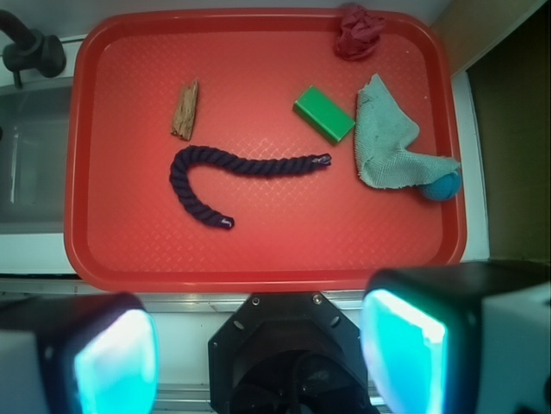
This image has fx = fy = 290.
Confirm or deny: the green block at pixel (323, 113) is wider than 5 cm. no
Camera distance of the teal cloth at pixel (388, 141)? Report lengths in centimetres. 28.2 cm
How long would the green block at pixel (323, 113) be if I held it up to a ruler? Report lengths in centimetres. 5.9 cm
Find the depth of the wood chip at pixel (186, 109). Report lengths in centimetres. 28.2 cm
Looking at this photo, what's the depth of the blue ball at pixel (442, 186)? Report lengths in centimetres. 25.8 cm
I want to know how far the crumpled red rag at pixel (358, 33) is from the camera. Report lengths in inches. 10.9 in
